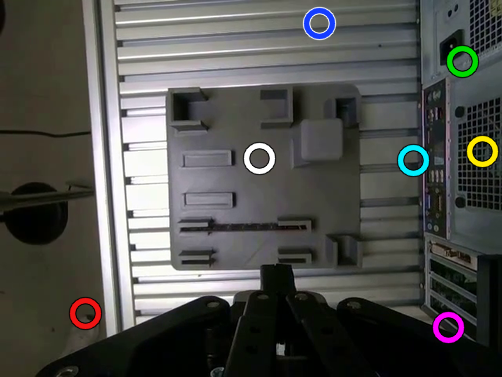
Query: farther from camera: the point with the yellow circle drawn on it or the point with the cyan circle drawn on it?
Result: the point with the cyan circle drawn on it
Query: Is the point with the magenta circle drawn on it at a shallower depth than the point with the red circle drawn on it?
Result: yep
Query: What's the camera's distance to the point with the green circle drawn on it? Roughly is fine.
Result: 11 inches
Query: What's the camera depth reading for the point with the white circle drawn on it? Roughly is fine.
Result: 14 inches
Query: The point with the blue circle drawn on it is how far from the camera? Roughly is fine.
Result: 14 inches
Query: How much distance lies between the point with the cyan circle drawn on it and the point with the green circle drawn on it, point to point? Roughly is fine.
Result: 4 inches
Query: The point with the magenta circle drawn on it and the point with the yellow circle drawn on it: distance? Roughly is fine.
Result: 7 inches
